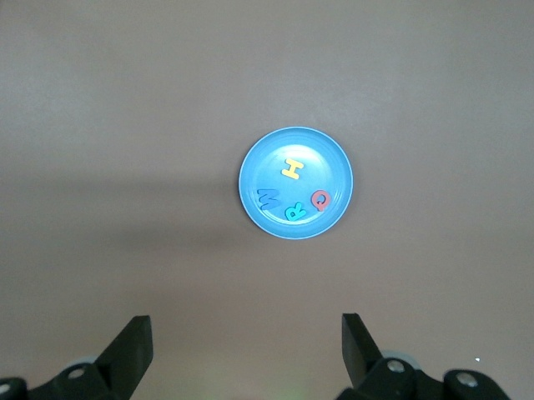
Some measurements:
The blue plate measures 0.197 m across.
